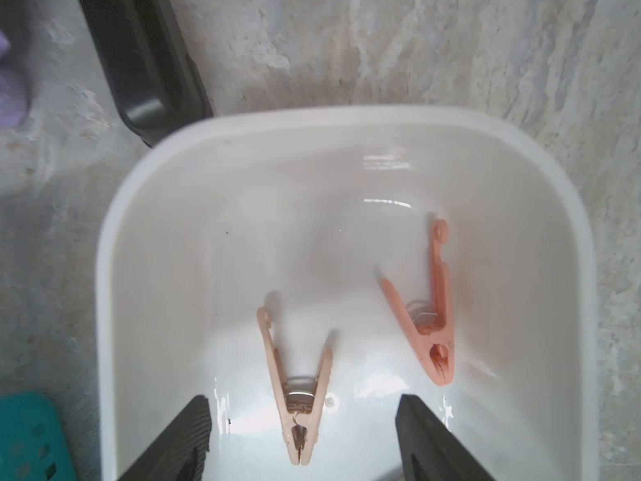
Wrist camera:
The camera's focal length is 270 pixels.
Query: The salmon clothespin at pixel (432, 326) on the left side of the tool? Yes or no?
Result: no
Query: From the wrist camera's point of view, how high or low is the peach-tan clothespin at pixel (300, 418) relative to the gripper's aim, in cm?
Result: 5.7 down
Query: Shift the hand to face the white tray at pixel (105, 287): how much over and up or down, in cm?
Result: 6.7 to the left and 3.6 up
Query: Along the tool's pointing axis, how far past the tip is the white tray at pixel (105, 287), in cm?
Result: 1.4
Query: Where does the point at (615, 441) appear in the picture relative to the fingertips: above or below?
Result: below
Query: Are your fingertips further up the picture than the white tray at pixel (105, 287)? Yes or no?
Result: no
